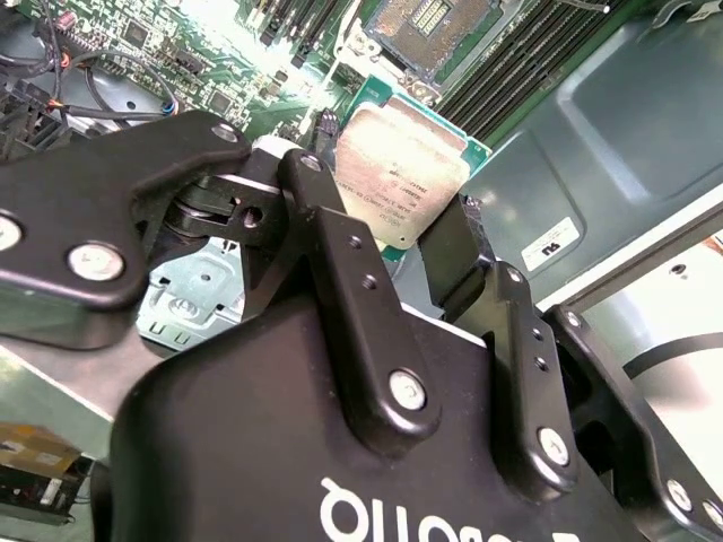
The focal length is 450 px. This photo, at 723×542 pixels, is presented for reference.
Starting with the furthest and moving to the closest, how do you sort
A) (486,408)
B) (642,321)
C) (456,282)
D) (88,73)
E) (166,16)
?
1. (642,321)
2. (88,73)
3. (166,16)
4. (456,282)
5. (486,408)

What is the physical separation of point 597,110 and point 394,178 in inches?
6.46

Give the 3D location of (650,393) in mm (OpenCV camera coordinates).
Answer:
(215, 92, 327)

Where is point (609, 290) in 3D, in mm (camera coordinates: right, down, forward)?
(106, 9, 189)

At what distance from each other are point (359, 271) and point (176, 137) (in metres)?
0.051

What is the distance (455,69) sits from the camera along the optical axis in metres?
0.271

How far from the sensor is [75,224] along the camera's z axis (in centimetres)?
6.6

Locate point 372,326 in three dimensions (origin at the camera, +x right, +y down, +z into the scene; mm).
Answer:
(2, 10, 75)

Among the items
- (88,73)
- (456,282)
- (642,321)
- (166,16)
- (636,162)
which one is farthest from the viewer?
(642,321)

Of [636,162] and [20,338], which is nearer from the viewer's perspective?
[20,338]

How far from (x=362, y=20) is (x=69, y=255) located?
0.241 meters

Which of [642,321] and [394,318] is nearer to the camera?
[394,318]

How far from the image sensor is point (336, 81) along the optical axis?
0.280 m

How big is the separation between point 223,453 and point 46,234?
0.039 m

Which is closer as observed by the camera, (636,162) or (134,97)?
(636,162)

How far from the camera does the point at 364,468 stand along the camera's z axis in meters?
0.063

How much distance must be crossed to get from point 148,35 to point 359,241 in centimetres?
25.0

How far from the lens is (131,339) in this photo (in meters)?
0.071

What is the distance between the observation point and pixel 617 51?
0.255 m

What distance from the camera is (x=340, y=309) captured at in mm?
76

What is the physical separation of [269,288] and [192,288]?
0.204 meters

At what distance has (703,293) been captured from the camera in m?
0.349

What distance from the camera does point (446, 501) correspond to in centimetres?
6.5
